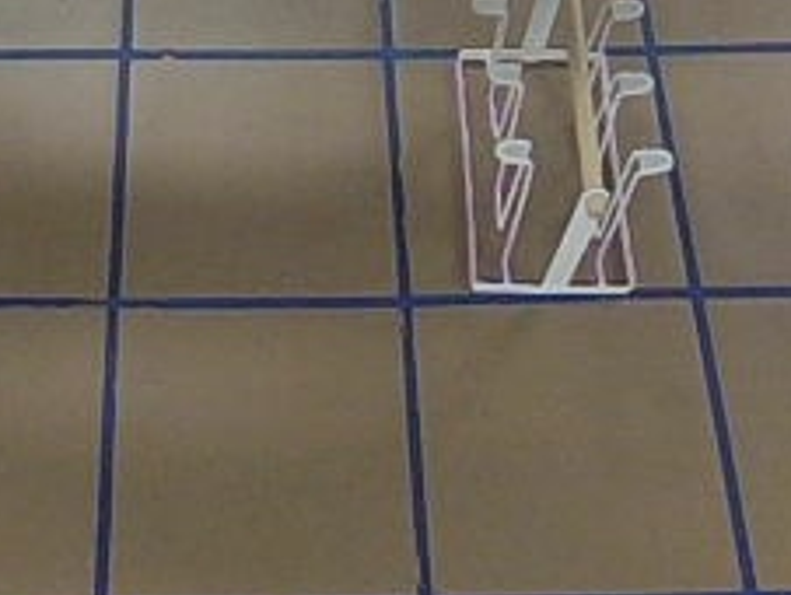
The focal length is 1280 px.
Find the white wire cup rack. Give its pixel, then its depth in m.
(554, 197), 1.105 m
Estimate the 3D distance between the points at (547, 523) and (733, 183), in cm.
34.5
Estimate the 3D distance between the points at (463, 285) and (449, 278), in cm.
1.3
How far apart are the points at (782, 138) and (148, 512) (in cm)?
63.4
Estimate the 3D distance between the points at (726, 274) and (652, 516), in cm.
21.6
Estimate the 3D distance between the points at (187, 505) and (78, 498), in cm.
8.3
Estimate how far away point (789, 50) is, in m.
1.178
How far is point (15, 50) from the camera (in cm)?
118.6
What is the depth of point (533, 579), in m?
0.953
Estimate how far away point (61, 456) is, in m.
1.001
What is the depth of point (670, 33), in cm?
118.7
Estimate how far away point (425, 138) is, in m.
1.136
